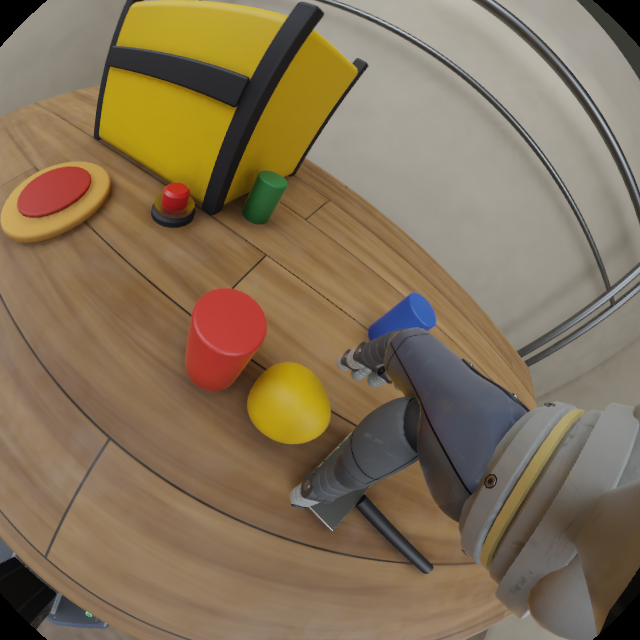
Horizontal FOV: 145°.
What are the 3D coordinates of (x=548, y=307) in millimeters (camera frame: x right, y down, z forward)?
(1874, -103, 1481)

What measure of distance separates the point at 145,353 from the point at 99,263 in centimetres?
12.1

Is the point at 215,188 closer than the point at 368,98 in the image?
Yes

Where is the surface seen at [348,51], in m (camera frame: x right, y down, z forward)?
(0.171, -1.608, 0.895)

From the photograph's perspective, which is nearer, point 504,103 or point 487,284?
point 504,103

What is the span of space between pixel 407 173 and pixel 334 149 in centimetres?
49.7

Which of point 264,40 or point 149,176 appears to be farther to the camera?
point 149,176

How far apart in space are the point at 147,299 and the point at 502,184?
1808mm

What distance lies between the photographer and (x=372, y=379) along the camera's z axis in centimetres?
21.9

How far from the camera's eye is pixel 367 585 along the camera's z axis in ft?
0.51

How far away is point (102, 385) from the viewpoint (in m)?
0.15

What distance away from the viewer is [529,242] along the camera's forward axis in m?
1.28

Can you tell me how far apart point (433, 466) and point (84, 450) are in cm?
23.1

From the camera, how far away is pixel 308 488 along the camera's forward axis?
0.404 feet

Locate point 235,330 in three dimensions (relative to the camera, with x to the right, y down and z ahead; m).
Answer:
(-0.054, 0.007, 0.155)

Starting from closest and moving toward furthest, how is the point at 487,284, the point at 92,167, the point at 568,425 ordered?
the point at 568,425, the point at 92,167, the point at 487,284

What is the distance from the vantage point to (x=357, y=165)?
142.4 cm

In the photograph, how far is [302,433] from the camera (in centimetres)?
17.4

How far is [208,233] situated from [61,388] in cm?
24.9

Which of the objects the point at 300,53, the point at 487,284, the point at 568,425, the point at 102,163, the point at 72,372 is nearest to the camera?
the point at 568,425

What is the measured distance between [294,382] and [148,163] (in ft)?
1.29

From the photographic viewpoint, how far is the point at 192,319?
144 mm

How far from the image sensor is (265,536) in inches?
6.12
